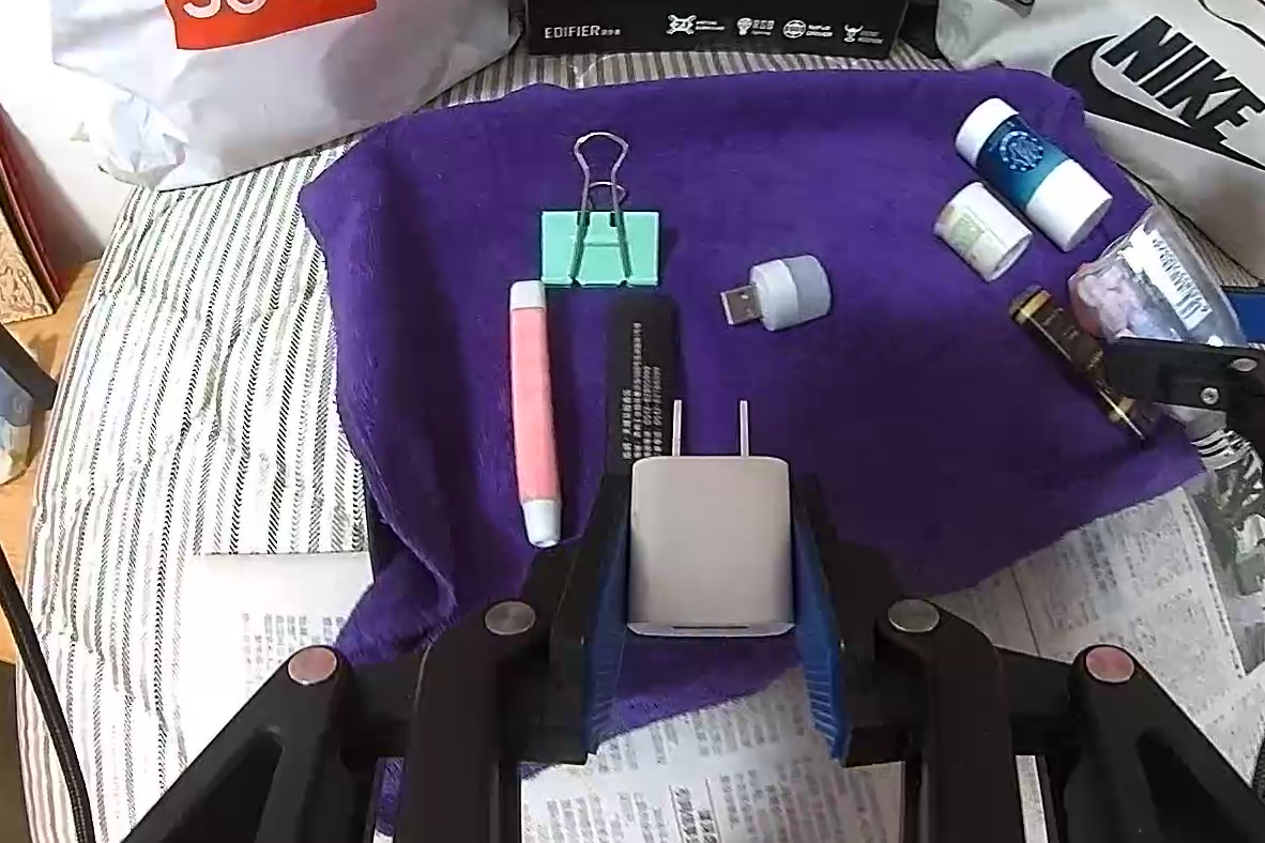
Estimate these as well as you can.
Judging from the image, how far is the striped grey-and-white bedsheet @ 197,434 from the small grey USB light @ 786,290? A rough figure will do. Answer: A string stretched from the striped grey-and-white bedsheet @ 197,434 to the small grey USB light @ 786,290 would measure 22 centimeters.
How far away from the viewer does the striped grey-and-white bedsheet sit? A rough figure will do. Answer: The estimated depth of the striped grey-and-white bedsheet from the camera is 18 centimeters.
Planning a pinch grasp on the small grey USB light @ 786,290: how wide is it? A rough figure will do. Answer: The width of the small grey USB light @ 786,290 is 2 centimeters.
